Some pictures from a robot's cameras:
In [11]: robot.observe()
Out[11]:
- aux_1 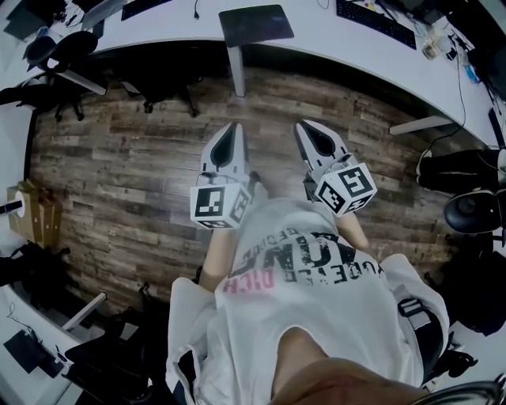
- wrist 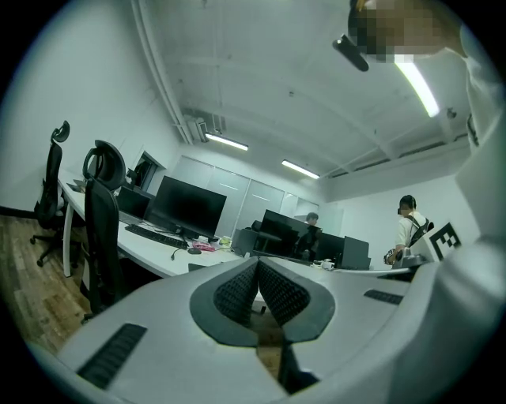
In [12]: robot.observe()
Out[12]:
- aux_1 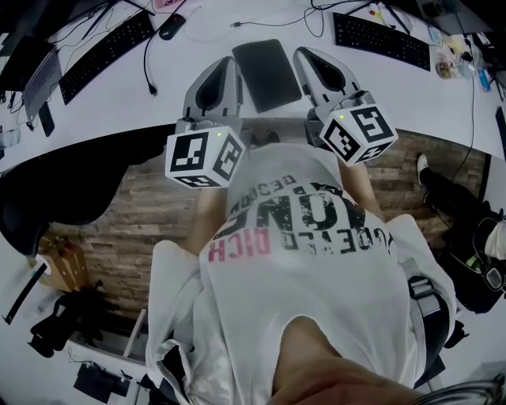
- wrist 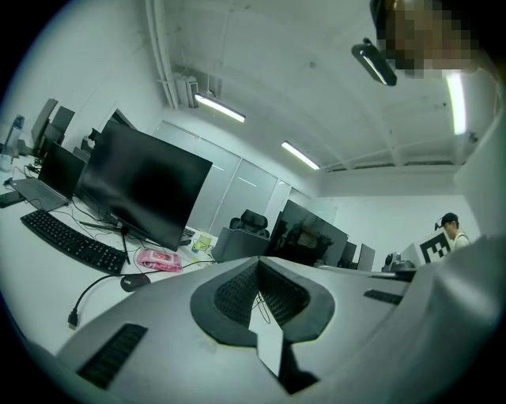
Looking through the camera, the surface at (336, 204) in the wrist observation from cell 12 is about 3.11 m away.
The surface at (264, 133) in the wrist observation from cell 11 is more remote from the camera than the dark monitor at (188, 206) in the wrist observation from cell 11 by 2.33 m.
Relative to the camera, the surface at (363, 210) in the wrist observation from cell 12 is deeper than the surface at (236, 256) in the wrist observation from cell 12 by 1.81 m.
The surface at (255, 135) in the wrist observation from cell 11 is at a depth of 3.37 m.
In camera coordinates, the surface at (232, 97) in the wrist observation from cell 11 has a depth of 2.23 m.
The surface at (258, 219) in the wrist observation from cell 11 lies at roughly 3.45 m from the camera.
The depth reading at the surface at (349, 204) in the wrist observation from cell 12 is 2.77 m.
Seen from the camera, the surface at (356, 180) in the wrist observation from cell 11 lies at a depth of 3.02 m.
